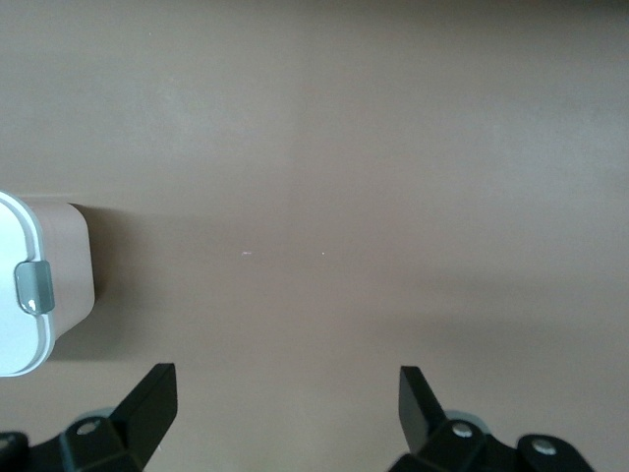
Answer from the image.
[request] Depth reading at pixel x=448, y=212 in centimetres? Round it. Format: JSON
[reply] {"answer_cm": 58}
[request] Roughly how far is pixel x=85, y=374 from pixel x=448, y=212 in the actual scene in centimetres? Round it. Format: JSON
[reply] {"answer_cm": 65}
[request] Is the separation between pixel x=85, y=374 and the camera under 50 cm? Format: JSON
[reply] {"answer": false}
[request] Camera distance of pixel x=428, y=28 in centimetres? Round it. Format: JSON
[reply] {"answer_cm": 54}
